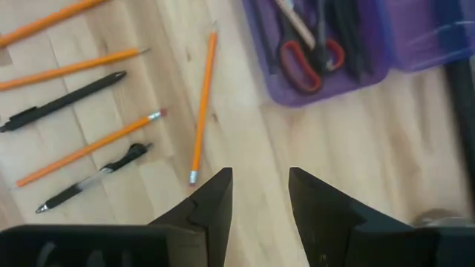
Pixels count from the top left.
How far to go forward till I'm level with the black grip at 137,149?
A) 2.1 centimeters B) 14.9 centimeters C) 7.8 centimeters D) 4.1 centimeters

B

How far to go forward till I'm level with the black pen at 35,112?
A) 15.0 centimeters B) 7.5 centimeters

A

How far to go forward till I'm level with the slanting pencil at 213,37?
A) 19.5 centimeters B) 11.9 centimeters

A

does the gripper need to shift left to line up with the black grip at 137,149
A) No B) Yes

B

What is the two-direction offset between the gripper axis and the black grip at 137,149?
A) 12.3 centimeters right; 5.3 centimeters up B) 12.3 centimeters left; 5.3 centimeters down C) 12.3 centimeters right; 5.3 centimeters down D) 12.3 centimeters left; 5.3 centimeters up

B

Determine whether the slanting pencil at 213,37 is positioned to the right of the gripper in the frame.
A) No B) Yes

A

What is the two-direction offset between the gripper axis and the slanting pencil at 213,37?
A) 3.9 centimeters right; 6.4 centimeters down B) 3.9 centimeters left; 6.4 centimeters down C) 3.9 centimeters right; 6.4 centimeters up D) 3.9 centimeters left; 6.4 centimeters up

D

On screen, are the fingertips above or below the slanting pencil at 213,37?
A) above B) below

B

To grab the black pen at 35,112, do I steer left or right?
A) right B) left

B

